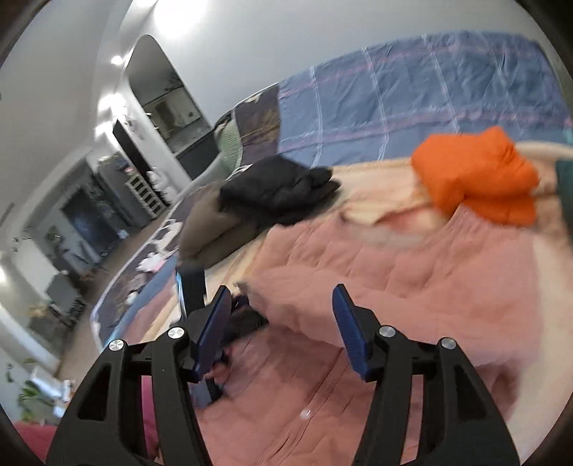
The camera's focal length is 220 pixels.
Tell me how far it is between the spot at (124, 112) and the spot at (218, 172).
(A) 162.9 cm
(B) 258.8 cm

(B) 258.8 cm

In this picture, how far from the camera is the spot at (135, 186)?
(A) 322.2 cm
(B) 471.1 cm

(A) 322.2 cm

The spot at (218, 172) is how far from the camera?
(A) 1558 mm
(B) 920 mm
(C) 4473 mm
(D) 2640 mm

(A) 1558 mm

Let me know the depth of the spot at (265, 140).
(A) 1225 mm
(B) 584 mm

(A) 1225 mm

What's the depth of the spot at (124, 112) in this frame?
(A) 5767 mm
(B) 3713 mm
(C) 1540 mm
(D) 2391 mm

(D) 2391 mm

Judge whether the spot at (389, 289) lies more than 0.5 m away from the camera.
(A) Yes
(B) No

(B) No

